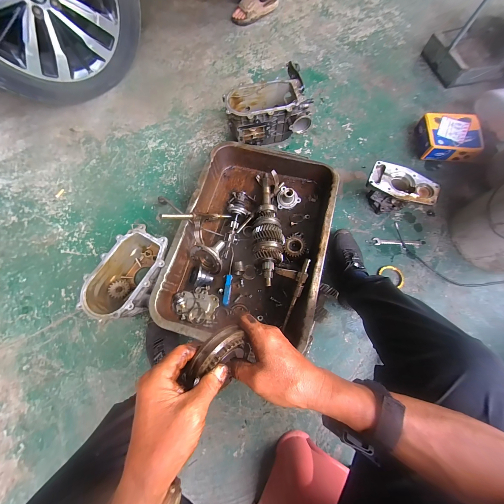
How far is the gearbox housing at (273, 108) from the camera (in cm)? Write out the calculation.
Edges: (231, 135), (312, 99)
True span ≈ 33.2 cm
Span in pixels = √((312 - 231)² + (135 - 99)²) = 89 px
Focal length ≈ 220 px
Depth = focal length · true span / span in pixels = 220 · 33.2 / 89 = 82.1 cm
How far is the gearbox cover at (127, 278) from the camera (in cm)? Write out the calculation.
Edges: (145, 225), (90, 317)
True span ≈ 32.9 cm
Span in pixels = √((145 - 90)² + (317 - 225)²) = 107 px
Depth = focal length · true span / span in pixels = 220 · 32.9 / 107 = 67.6 cm
